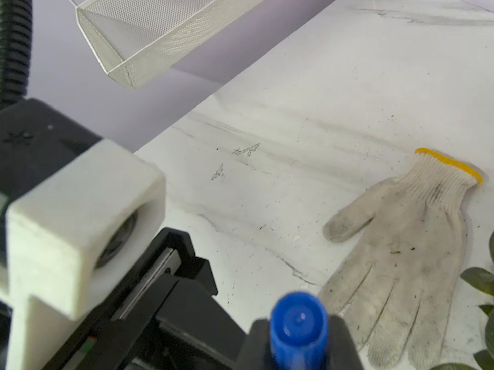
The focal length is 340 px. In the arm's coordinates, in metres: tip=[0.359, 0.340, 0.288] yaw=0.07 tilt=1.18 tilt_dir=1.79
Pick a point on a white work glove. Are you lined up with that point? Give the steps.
White work glove: pixel (402, 258)
Spot straight below the gripper: (290, 336)
Offset right in the picture ~ 0.028 m
Offset up in the picture ~ 0.114 m
Picture right, in the arm's axes = (cos(yaw), sin(yaw)) = (cos(0.07), sin(0.07)) = (0.998, 0.070)
Picture up, in the arm's axes = (-sin(yaw), cos(yaw)) = (-0.070, 0.998)
Move = offset right * picture right + offset up * picture up = 0.028 * (0.998, 0.070) + 0.114 * (-0.070, 0.998) = (0.020, 0.116) m
Goal = tip + move = (0.359, 0.340) + (0.020, 0.116) = (0.379, 0.456) m
Distance to move = sqrt(0.020**2 + 0.116**2) = 0.118 m
Lined up (within 0.02 m)? 0.118 >= 0.02, so no
